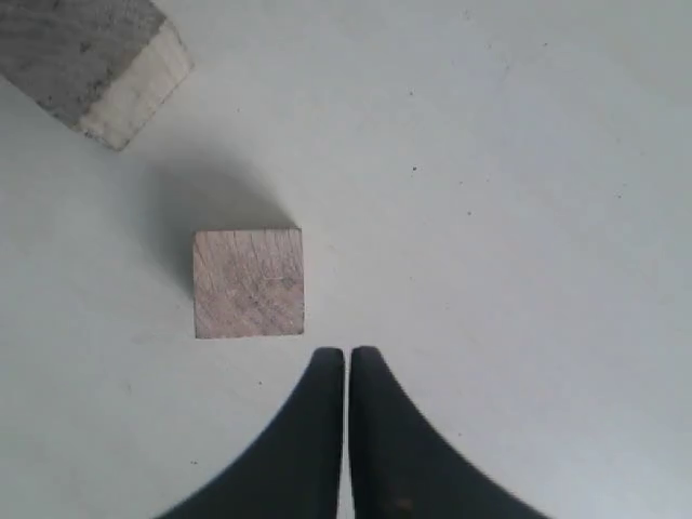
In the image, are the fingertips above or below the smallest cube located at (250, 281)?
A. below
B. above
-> A.
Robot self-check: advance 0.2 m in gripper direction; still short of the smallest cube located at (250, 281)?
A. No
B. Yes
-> A.
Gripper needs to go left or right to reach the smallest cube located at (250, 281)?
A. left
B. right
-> A.
